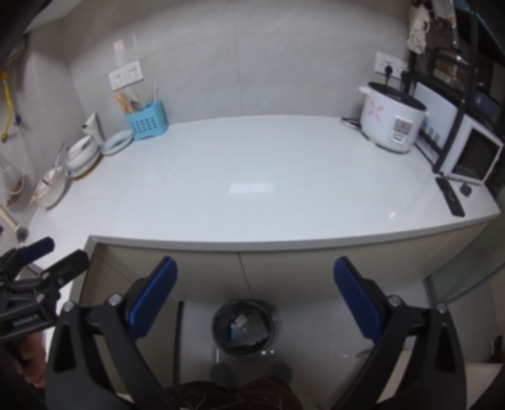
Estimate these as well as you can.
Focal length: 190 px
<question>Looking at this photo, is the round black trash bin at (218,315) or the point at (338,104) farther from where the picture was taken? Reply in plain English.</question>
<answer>Of the round black trash bin at (218,315) and the point at (338,104), the one farther from the camera is the round black trash bin at (218,315).</answer>
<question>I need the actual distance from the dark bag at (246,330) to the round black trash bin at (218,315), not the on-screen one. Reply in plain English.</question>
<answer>A string stretched from the dark bag at (246,330) to the round black trash bin at (218,315) would measure 21.8 cm.</answer>
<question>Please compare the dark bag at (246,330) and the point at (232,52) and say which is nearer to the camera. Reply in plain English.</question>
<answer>Measured from the camera, the closer of the dark bag at (246,330) and the point at (232,52) is the point at (232,52).</answer>
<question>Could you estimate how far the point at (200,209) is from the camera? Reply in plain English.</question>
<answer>The point at (200,209) lies at roughly 42.2 cm from the camera.</answer>
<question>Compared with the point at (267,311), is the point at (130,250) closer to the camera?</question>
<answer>Yes.</answer>
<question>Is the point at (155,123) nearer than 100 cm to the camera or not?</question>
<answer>Yes.</answer>
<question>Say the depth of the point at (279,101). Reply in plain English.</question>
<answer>The estimated depth of the point at (279,101) from the camera is 66.6 cm.</answer>
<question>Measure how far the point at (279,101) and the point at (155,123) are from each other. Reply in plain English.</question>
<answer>The direct distance between the point at (279,101) and the point at (155,123) works out to 48.7 cm.</answer>
